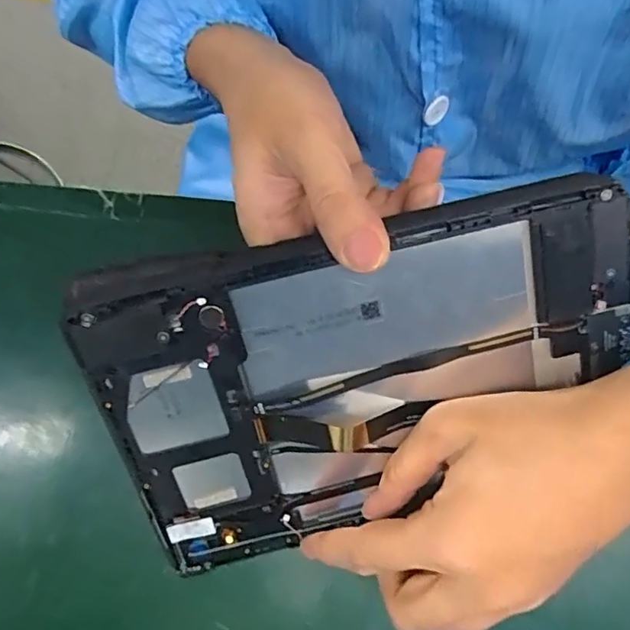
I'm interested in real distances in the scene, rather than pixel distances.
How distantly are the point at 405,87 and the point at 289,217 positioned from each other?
138 millimetres

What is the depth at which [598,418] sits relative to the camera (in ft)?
0.694

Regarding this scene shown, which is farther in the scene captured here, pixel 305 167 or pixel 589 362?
pixel 589 362

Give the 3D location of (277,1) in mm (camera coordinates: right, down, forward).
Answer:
(-22, -188, 315)

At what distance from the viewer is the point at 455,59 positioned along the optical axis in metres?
0.296

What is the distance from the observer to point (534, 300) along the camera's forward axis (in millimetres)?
237

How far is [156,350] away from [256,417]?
5.4cm

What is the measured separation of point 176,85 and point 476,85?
17.7 centimetres

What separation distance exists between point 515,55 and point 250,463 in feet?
0.821

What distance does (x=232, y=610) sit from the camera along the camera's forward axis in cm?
29.6

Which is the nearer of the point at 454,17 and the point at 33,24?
the point at 454,17

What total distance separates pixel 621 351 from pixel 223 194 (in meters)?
0.372

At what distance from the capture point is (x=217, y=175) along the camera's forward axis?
0.516m

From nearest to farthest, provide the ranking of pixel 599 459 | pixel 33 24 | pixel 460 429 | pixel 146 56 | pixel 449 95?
pixel 599 459 < pixel 460 429 < pixel 146 56 < pixel 449 95 < pixel 33 24

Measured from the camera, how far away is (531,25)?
0.829 ft

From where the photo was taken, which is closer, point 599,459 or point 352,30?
point 599,459

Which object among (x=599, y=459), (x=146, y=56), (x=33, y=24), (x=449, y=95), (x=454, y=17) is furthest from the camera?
(x=33, y=24)

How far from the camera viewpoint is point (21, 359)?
325 mm

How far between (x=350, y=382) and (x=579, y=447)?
9.9cm

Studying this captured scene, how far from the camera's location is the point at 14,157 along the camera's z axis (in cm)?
106.1

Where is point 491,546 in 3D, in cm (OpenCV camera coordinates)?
(6.9, 9.0, 21.0)

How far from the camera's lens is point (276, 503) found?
0.886ft

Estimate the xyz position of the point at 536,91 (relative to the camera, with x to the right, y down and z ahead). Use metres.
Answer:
(0.128, -0.129, 0.295)
